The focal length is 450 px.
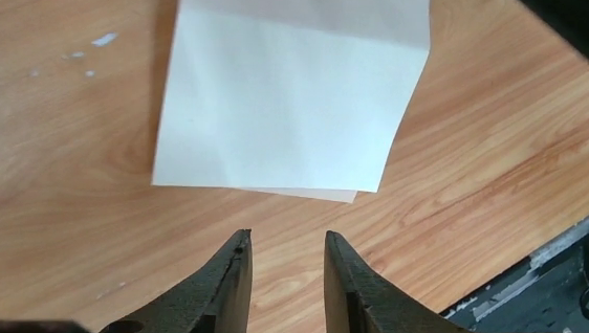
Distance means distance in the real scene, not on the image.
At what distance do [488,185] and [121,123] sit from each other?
206mm

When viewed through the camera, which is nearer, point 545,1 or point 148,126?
point 545,1

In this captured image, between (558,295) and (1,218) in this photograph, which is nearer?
(1,218)

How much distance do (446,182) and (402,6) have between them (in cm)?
10.4

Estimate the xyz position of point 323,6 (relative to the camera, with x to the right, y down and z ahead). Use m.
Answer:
(0.011, -0.064, 0.183)

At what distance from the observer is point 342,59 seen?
0.620ft

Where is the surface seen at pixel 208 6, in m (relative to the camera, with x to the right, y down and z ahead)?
(-0.031, -0.057, 0.165)

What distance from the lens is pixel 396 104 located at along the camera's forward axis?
20.8 centimetres

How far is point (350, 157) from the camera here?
0.711 ft

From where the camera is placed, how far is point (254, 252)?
0.214 metres

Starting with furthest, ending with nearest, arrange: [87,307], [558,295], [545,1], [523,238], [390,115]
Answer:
[558,295], [523,238], [390,115], [87,307], [545,1]

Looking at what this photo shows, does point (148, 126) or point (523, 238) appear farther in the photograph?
point (523, 238)

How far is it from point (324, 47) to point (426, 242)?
0.437ft

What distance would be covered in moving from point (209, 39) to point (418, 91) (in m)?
0.112

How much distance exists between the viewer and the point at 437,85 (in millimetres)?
234

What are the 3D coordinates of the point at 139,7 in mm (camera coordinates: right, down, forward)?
(-57, -58, 169)

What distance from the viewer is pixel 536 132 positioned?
10.74 inches

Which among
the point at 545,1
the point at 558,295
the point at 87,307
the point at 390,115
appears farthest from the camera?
the point at 558,295

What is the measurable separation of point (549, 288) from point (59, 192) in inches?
12.42

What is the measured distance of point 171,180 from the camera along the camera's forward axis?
0.187 metres

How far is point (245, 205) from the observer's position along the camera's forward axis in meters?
0.206

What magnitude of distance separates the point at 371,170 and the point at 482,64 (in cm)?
8.6

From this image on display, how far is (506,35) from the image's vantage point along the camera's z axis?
244 mm
